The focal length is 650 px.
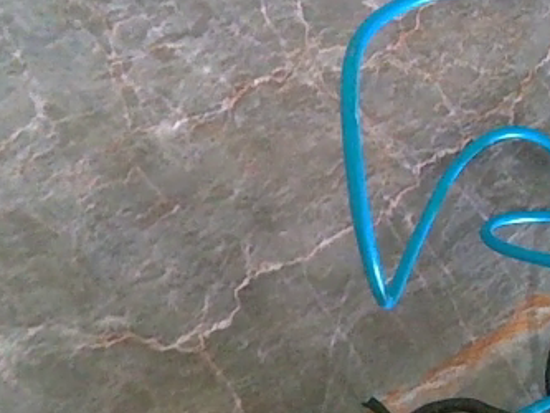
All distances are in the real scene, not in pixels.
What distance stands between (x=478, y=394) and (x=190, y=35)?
7.4 centimetres

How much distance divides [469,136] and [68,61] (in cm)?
6.3

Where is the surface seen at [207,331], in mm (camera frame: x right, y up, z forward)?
(-10, -19, 99)

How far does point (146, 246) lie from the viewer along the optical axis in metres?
0.098

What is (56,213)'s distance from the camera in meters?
0.097

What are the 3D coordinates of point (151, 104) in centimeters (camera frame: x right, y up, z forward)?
(-1.8, 1.5, 10.0)

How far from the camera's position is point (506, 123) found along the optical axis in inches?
4.26

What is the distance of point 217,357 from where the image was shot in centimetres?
9.9

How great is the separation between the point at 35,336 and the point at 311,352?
0.040 meters

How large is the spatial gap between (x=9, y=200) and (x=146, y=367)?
3.1 cm

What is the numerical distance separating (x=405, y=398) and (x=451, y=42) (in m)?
0.060

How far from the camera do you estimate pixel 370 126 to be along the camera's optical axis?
10.5 centimetres

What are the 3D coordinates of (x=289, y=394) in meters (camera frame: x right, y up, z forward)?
(0.002, -0.029, 0.101)

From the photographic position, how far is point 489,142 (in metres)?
0.107

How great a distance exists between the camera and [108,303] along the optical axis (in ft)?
0.319

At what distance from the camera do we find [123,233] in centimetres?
9.8

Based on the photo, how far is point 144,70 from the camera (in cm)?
10.0

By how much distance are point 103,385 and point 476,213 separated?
0.065 meters
